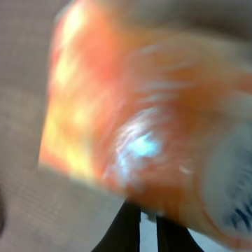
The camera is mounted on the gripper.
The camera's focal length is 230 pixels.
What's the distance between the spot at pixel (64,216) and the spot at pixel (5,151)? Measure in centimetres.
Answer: 4.6 cm
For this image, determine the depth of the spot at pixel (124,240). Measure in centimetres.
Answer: 6.1 cm
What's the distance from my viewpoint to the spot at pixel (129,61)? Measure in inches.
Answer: 3.1 in
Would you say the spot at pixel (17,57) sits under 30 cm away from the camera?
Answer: yep
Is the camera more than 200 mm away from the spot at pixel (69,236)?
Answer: nope
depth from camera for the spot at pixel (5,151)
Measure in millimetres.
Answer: 128 mm
